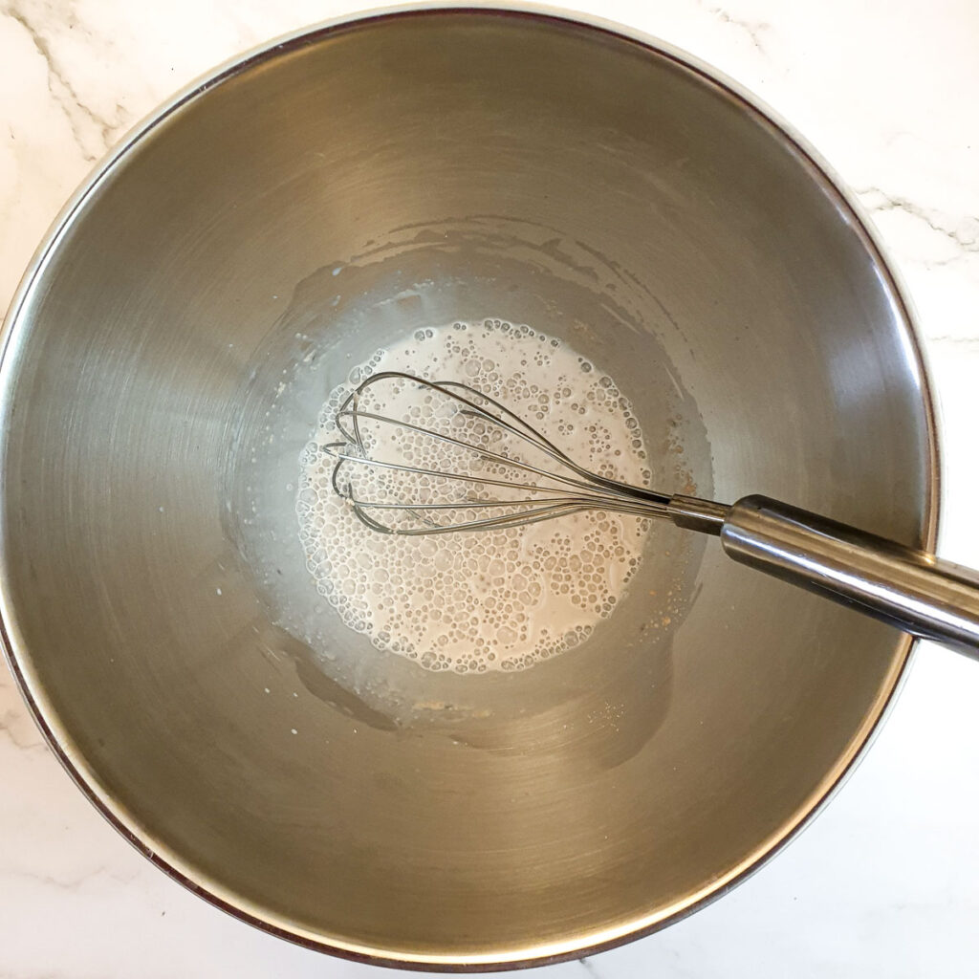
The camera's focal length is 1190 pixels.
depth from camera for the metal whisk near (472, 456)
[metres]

0.369 metres

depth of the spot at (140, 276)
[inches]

11.9 inches

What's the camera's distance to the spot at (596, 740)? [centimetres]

32.1 centimetres

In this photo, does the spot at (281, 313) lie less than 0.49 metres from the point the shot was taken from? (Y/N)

Y

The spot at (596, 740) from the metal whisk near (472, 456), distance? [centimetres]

9.8 centimetres

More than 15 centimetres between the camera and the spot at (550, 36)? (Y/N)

Y

